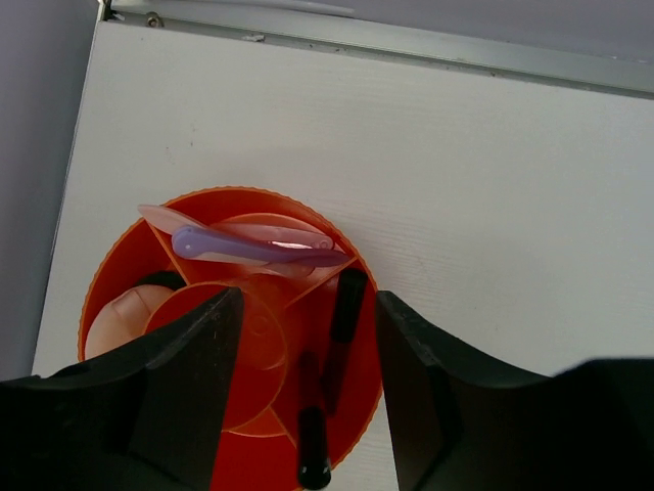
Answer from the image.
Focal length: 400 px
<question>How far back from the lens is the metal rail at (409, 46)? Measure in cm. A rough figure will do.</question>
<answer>29</answer>
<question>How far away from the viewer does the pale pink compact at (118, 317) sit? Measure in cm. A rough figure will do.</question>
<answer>19</answer>
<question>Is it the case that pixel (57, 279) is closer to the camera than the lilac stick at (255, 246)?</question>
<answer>no</answer>
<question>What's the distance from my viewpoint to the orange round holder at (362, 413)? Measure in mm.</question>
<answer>196</answer>
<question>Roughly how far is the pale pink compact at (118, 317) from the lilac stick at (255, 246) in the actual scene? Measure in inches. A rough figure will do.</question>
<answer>3</answer>
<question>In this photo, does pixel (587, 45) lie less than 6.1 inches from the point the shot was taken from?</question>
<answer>no</answer>
